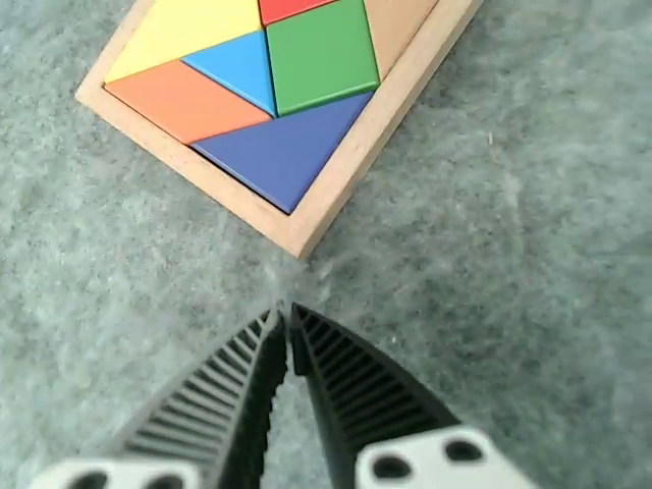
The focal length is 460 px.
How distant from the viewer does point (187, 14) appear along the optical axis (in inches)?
6.95

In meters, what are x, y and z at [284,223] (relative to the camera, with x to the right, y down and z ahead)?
(-0.013, -0.007, 0.149)

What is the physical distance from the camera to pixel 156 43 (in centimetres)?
17.9

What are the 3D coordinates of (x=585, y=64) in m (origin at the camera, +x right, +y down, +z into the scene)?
(0.079, -0.055, 0.140)

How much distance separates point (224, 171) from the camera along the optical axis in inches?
6.30

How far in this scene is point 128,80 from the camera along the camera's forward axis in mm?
180

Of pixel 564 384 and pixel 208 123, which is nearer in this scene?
pixel 564 384

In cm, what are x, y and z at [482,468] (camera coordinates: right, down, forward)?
(2.4, 3.3, 6.9)

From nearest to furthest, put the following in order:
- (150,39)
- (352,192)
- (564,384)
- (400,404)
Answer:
(400,404) → (564,384) → (352,192) → (150,39)

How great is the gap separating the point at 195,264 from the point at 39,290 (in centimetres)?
6.9

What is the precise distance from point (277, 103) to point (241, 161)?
0.02 metres

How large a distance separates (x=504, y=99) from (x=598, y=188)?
39 mm

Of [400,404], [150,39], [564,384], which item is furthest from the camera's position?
[150,39]

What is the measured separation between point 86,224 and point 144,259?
0.102 feet

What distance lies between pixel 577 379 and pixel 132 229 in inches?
6.18

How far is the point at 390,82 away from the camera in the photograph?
0.15 m

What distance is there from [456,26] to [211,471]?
5.48 inches

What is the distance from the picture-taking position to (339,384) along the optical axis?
94 millimetres

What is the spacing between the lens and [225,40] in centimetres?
16.9

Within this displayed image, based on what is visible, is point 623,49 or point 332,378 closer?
point 332,378

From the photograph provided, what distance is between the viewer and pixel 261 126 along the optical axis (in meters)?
0.16

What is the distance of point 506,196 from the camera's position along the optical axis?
0.14 meters

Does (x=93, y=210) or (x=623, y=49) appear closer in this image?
(x=623, y=49)
